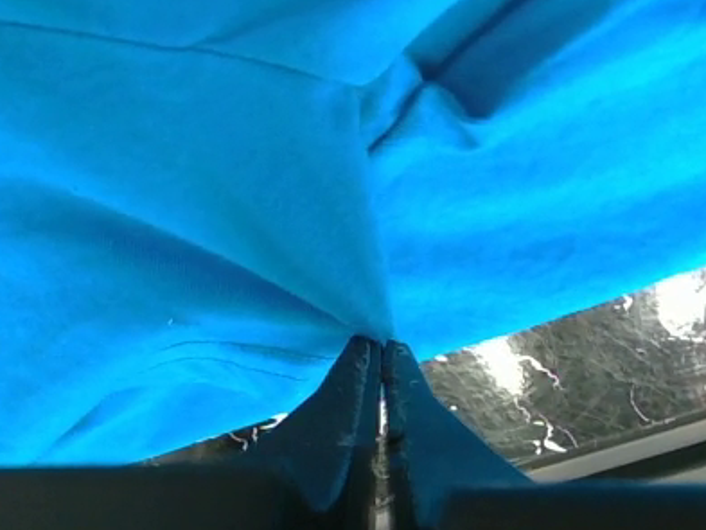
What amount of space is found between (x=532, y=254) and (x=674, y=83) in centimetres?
5.7

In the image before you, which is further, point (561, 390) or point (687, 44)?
point (561, 390)

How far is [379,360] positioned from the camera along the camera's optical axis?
0.125 metres

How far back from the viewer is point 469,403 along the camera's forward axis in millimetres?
252

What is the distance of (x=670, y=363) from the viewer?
0.241 meters

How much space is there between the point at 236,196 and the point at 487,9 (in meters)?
0.069

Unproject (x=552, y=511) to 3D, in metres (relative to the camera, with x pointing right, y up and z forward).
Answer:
(0.009, -0.012, 0.032)

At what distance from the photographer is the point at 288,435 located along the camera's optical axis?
0.089 metres

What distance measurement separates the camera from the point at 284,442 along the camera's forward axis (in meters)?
0.087

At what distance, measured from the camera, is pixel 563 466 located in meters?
0.287

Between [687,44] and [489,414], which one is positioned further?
[489,414]

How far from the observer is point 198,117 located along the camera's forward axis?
0.155m

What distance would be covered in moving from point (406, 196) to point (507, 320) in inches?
2.14

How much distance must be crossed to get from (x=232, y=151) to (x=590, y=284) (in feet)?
0.345

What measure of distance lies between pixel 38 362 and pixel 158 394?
3.6cm

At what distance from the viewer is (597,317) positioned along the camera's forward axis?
222 millimetres

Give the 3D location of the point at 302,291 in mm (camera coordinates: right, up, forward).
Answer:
(-12, -7, 172)

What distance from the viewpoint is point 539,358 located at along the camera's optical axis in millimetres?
236

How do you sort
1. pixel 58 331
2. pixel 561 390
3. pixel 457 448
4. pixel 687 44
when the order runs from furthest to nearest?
pixel 561 390 → pixel 58 331 → pixel 687 44 → pixel 457 448

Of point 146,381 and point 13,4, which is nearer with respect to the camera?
point 13,4

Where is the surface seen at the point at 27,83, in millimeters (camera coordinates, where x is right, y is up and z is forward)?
(-70, 39, 154)

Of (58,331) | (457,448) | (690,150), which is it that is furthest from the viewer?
(58,331)

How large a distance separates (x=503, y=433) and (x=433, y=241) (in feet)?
0.374
